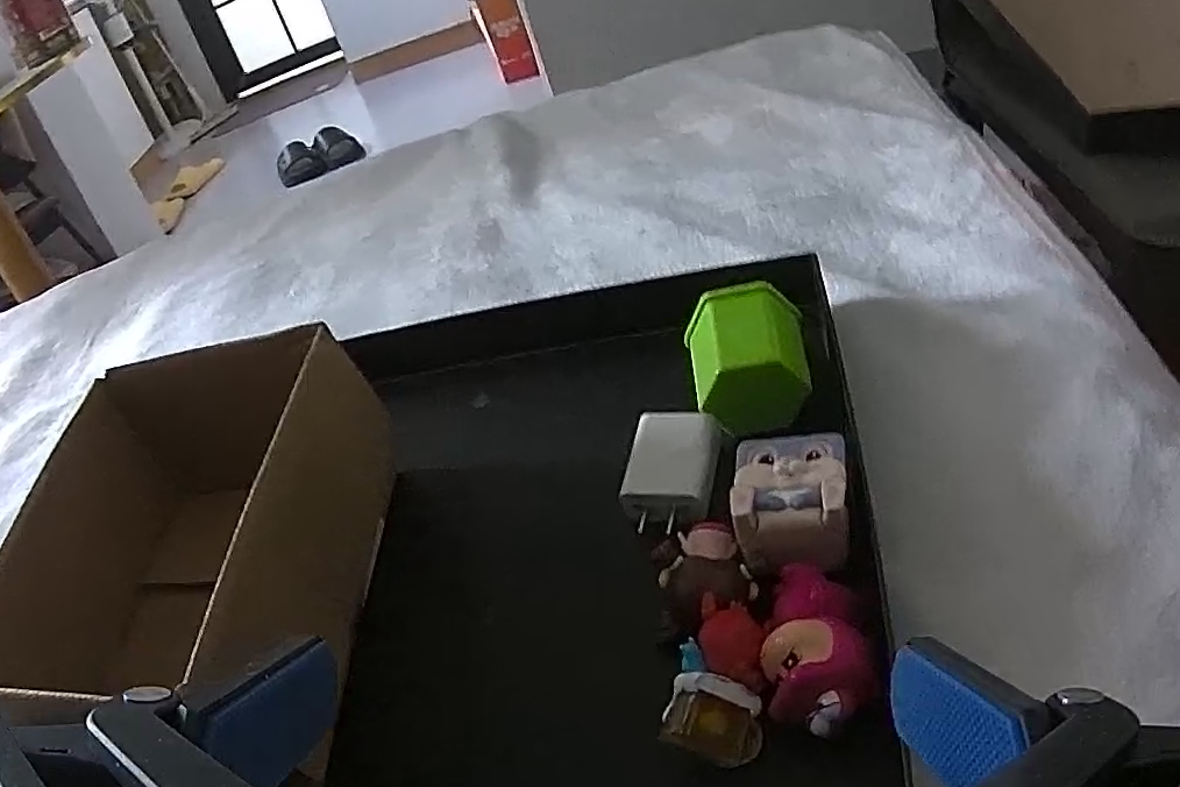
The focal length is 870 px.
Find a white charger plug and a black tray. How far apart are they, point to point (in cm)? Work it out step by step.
White charger plug: pixel (673, 461), depth ≈ 33.7 cm
Black tray: pixel (518, 597), depth ≈ 32.9 cm
Difference across the image ≈ 8.0 cm
Depth difference = 33.7 - 32.9 = 0.8 cm
Distance = √(difference across the image² + depth difference²) = √(8.0² + 0.8²) = 8.0 cm
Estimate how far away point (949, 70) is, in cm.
66.6
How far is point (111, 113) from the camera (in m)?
2.429
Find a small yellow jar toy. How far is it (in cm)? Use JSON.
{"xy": [710, 714], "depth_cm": 25.7}
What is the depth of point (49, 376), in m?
0.657
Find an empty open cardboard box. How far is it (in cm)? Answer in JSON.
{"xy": [180, 527], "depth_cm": 40.4}
